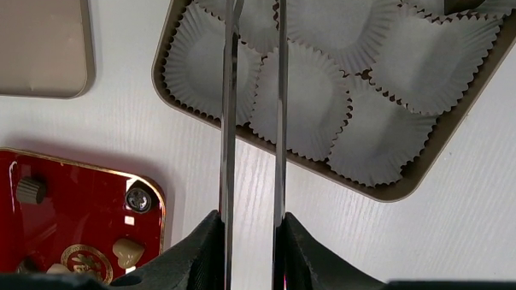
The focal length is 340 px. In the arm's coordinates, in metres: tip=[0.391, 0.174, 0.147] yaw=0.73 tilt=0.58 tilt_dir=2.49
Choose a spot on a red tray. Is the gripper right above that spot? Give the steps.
Red tray: pixel (84, 213)
Where the gripper would land: (273, 152)
Error right in the picture ≈ -0.174 m
Error up in the picture ≈ -0.064 m
Picture right, in the arm's axes = (cos(yaw), sin(yaw)) = (cos(0.73), sin(0.73)) = (0.745, 0.667)
Picture up, in the arm's axes = (-sin(yaw), cos(yaw)) = (-0.667, 0.745)
Move = error right × picture right + error up × picture up = -0.174 × (0.745, 0.667) + (-0.064) × (-0.667, 0.745) = (-0.087, -0.164) m
New position = tip + move = (0.391, 0.174) + (-0.087, -0.164) = (0.304, 0.010) m
Distance to move = √((-0.087)² + (-0.164)²) = 0.186 m
Lined up (within 0.02 m)? 0.186 ≥ 0.02, so no
